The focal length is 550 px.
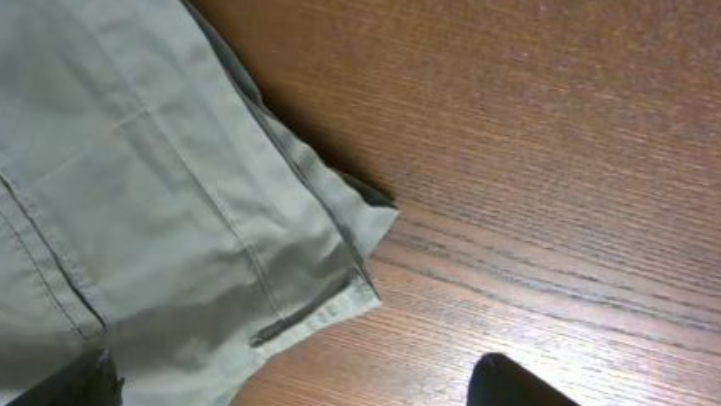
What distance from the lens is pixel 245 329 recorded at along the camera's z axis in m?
0.244

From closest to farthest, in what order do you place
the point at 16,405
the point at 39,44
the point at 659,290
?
1. the point at 16,405
2. the point at 39,44
3. the point at 659,290

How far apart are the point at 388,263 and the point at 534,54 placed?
0.105 meters

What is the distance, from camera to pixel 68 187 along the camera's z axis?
0.231m

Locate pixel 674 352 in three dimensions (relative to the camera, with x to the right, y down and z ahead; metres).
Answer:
(0.133, 0.064, 0.253)

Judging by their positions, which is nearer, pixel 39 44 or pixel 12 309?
pixel 39 44

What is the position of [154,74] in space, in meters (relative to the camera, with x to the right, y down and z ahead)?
(-0.087, -0.054, 0.219)

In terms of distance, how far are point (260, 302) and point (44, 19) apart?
0.152m

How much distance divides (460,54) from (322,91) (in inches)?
2.25

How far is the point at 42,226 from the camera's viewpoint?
235 millimetres

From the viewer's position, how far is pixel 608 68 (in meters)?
0.223

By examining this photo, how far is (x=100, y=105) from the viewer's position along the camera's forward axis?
22.2 centimetres

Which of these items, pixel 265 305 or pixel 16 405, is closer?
pixel 16 405

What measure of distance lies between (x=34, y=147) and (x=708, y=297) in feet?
0.967

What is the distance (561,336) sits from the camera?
253 mm

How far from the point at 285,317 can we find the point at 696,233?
6.81 inches

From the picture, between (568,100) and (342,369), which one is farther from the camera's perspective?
(342,369)

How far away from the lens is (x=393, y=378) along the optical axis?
0.857 feet

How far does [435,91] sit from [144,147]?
0.412ft

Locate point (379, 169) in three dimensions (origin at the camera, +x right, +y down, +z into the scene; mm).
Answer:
(7, -14, 235)

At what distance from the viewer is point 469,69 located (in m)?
0.224

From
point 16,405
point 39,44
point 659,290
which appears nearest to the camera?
point 16,405

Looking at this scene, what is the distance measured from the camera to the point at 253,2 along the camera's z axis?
21.8 centimetres
